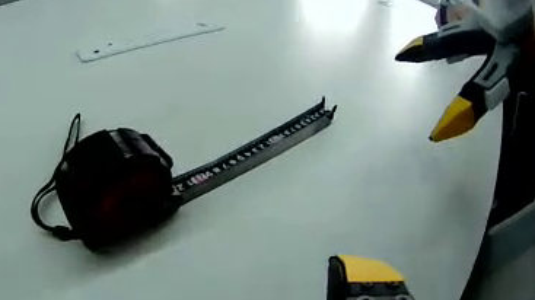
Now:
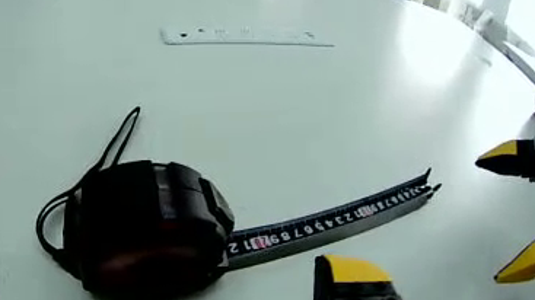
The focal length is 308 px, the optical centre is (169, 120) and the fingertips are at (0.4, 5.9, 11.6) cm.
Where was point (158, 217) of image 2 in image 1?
[122, 158]
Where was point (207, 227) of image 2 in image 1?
[154, 159]
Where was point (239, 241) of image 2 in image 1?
[183, 181]
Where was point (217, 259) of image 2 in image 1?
[170, 190]
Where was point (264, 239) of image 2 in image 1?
[201, 176]
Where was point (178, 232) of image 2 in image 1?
[137, 167]
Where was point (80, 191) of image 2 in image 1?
[65, 163]
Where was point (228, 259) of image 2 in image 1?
[178, 192]
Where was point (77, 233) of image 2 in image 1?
[70, 192]
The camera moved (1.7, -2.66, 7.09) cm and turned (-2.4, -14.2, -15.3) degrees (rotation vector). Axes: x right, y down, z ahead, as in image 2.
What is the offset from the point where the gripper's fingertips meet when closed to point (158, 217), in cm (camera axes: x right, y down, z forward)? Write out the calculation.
Same point in image 1: (122, 158)
Lens distortion: small
Corrected for the turn = (122, 158) rotated by (2.4, 14.2, 15.3) degrees = (191, 141)
Parallax in y = 141 - 217 = -76 px
Pixels from centre = 141 - 120 = 21 px
Depth = (focal length · move down - pixels from centre · move ahead) / parallax = (308 · (-2.66) - 21 · 7.09) / (-76) = (-819.28 - 148.89) / (-76) = -968.17 / (-76) = 12.7 cm
Right of the camera ≈ -0.4 cm
Down from the camera ≈ 4.2 cm
Offset = (right, down, depth) - fingertips = (-0.4, 4.2, 12.7) - (0.4, 5.9, 11.6) = (-0.8, -1.7, 1.1) cm
Would closing now pinch that exact spot? maybe
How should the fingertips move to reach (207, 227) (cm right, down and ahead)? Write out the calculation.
Same point in image 1: (154, 159)
Lens distortion: small
Corrected for the turn = (154, 159) rotated by (2.4, 14.2, 15.3) degrees = (222, 151)
Parallax in y = 151 - 227 = -76 px
Pixels from centre = 151 - 120 = 31 px
Depth = (focal length · move down - pixels from centre · move ahead) / parallax = (308 · (-2.66) - 31 · 7.09) / (-76) = (-819.28 - 219.79) / (-76) = -1039.07 / (-76) = 13.7 cm
Right of the camera ≈ 1.8 cm
Down from the camera ≈ 5.1 cm
Offset = (right, down, depth) - fingertips = (1.8, 5.1, 13.7) - (0.4, 5.9, 11.6) = (1.4, -0.8, 2.1) cm
Would closing now pinch that exact spot? no
